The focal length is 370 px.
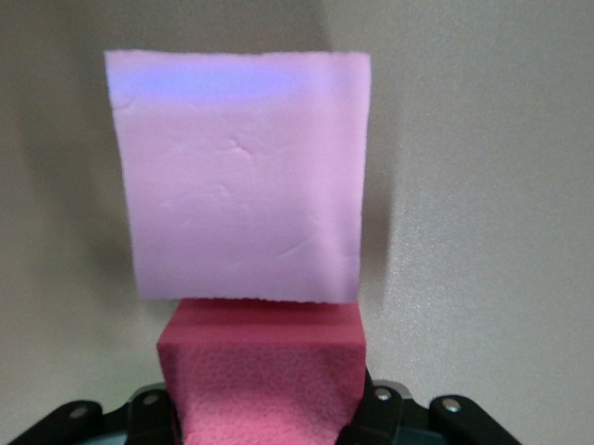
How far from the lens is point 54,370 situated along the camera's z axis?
0.186 metres

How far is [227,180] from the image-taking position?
90mm

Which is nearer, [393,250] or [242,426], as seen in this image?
[242,426]

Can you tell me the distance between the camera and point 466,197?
0.148m

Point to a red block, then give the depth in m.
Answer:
[266,374], 0.104 m

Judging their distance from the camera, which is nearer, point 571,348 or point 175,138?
point 175,138

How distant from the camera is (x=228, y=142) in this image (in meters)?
0.087

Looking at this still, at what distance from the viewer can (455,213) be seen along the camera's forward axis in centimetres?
15.0

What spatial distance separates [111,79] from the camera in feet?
0.274

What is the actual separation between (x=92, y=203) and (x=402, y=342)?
152 mm

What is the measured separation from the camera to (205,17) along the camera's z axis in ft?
0.442

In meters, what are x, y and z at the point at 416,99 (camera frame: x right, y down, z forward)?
(0.045, -0.047, 0.138)

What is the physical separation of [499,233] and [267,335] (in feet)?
0.355

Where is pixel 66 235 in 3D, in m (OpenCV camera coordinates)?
(-0.103, 0.006, 0.163)

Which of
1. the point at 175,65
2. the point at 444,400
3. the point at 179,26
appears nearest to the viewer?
the point at 175,65

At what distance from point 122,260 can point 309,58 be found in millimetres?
128

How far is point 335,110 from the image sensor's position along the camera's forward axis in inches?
3.29

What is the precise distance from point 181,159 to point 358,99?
44 millimetres
